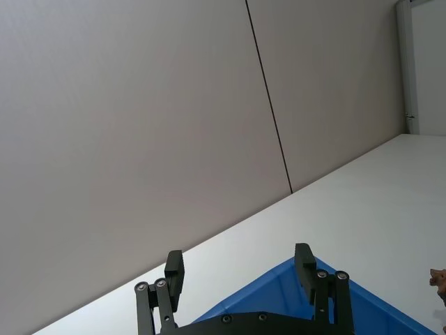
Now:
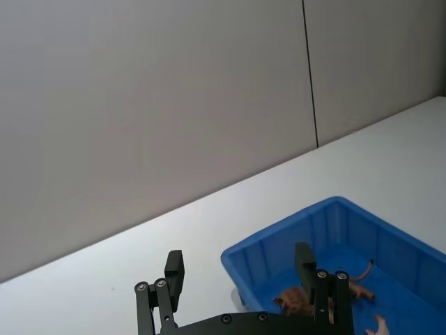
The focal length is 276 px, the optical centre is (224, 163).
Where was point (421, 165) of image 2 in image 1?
[391, 207]
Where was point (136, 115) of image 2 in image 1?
[101, 179]
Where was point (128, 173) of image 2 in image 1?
[95, 239]
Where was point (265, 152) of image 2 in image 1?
[239, 203]
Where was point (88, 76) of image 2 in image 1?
[50, 145]
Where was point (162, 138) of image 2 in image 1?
[130, 200]
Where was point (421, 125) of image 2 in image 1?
[388, 165]
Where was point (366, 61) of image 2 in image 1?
[328, 108]
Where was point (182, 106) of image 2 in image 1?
[148, 166]
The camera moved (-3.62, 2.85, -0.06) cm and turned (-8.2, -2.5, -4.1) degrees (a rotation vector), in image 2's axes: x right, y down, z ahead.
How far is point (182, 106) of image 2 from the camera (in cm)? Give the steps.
Same point in image 1: (148, 166)
Lens distortion: small
With the camera's turn undone = (148, 166) rotated by (8.2, 2.5, 4.1) degrees = (162, 121)
Disparity in x = 162 - 182 = -20 px
Pixels from centre = 162 - 224 = -62 px
Depth = (focal length × move right - pixels from centre × move ahead) / disparity = (276 × (-3.62) - (-62) × (-0.06)) / (-20) = (-999.12 - 3.72) / (-20) = -1002.84 / (-20) = 50.1 cm
